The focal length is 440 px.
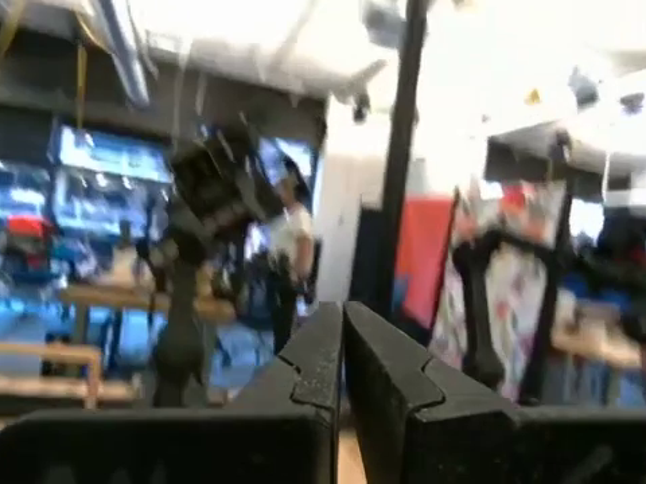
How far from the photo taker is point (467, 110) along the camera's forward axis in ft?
15.490

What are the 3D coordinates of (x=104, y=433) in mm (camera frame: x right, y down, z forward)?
(-18, 15, 34)

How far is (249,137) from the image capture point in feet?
1.587

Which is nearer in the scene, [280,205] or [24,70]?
[280,205]

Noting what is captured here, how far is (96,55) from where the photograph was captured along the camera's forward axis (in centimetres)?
459.5

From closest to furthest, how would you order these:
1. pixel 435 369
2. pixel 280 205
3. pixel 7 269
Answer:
pixel 435 369 → pixel 280 205 → pixel 7 269

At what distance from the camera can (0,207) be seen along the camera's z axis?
4283 mm

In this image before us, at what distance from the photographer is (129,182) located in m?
4.722

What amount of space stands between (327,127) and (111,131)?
8.161 ft

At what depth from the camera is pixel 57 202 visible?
4.470 meters

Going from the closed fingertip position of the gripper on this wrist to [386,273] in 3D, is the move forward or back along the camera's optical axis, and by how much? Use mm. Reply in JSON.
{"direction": "forward", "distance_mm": 754}

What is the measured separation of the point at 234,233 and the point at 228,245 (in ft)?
0.049

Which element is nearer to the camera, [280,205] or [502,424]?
[502,424]

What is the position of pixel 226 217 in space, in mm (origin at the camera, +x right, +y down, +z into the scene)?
(-101, -26, 451)

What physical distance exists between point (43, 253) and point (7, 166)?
0.985 m

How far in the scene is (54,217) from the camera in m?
4.453

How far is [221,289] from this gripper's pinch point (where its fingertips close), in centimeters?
226.1

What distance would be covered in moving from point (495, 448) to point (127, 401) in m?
0.895

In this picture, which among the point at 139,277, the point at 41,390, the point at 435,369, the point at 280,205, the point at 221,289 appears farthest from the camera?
the point at 139,277

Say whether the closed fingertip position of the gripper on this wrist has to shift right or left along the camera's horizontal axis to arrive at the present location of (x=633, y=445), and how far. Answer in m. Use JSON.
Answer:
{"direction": "right", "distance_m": 0.021}

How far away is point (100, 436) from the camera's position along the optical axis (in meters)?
0.034

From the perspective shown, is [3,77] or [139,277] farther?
[3,77]

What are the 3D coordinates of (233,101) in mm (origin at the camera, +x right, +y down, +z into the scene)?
(-1054, -1650, 5081)

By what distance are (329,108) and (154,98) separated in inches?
80.40

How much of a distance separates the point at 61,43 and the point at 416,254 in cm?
427.8

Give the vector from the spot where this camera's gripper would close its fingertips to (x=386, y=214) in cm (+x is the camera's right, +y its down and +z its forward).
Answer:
(11.8, -7.4, 74.4)

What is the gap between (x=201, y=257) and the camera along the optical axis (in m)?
0.438
